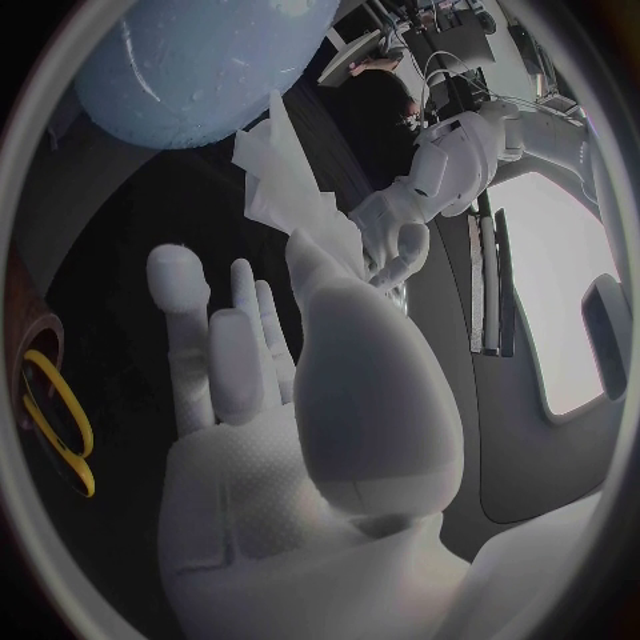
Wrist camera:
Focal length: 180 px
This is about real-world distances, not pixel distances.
- What's the as-the-crow-flies distance from pixel <198, 247> to pixel <475, 274>?
- 858 mm.
- Distance of pixel <475, 274> from the lens?
- 406 mm.
- How far into the scene is pixel <198, 247>, counting from the camera?
- 481 mm.
